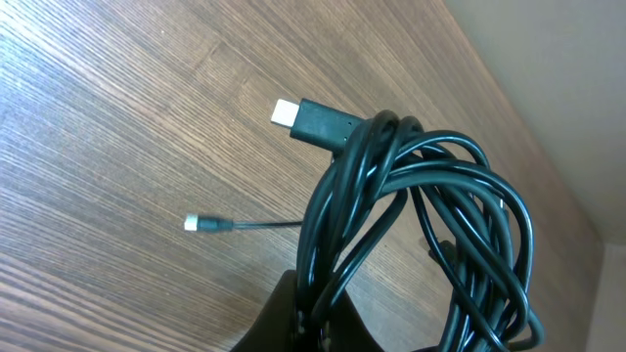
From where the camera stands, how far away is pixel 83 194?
22.5 centimetres

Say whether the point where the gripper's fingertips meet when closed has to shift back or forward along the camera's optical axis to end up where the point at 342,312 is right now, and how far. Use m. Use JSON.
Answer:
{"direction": "back", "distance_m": 0.027}

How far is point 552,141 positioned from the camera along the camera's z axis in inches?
23.20

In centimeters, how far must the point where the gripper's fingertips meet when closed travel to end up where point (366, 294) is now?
29.4

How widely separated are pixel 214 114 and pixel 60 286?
16.8 centimetres

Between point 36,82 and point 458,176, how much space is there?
266mm

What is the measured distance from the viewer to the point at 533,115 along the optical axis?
0.558 m

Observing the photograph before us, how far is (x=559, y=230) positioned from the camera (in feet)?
2.099

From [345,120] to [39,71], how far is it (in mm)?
235

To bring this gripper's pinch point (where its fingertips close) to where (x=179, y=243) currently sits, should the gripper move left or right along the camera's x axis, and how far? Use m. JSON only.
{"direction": "left", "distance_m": 0.109}

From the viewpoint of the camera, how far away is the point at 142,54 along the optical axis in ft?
0.809

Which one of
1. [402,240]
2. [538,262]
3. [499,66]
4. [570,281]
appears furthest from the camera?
[570,281]

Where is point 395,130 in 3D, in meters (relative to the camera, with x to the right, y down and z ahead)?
(0.024, -0.013, 0.092)

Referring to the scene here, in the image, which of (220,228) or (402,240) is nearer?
(220,228)

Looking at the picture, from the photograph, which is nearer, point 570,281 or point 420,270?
point 420,270

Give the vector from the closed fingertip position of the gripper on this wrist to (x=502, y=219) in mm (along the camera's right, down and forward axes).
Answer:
(58, -21, 1)

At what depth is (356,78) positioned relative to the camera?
361 millimetres

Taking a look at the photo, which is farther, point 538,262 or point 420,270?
point 538,262

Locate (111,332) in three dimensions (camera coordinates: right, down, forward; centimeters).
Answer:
(-14.9, 11.6, 23.2)

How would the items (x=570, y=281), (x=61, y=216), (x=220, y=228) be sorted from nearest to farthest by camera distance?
1. (x=61, y=216)
2. (x=220, y=228)
3. (x=570, y=281)

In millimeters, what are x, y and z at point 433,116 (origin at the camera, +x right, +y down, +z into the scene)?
(164, -82, 434)

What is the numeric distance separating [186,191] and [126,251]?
0.062 metres

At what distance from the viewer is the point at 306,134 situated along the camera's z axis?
9.5 cm

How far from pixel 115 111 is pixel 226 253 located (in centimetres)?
14.3

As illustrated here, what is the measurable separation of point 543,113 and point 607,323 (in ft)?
1.720

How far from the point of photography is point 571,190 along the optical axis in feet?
2.210

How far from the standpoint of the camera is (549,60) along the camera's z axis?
18.12 inches
